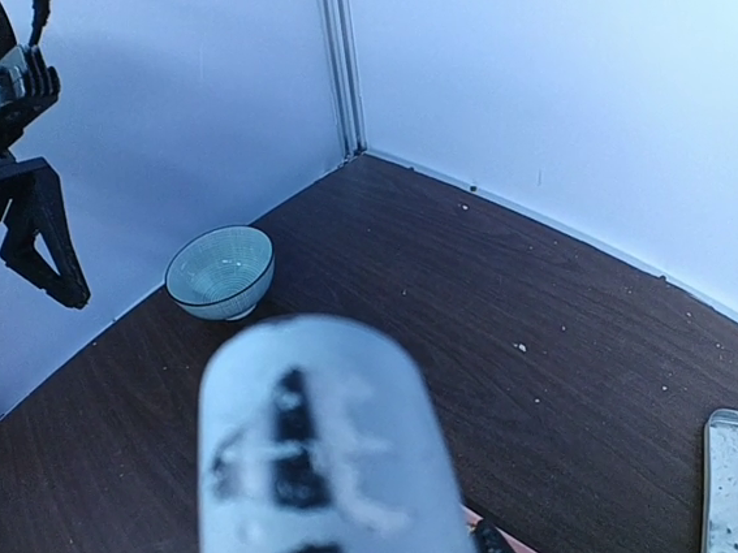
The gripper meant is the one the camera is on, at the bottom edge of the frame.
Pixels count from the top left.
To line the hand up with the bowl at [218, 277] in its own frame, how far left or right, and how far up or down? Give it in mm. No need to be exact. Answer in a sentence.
Move the gripper 177mm left and 64mm down.
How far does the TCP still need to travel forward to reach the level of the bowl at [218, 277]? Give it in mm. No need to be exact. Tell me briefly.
Looks like 349mm.
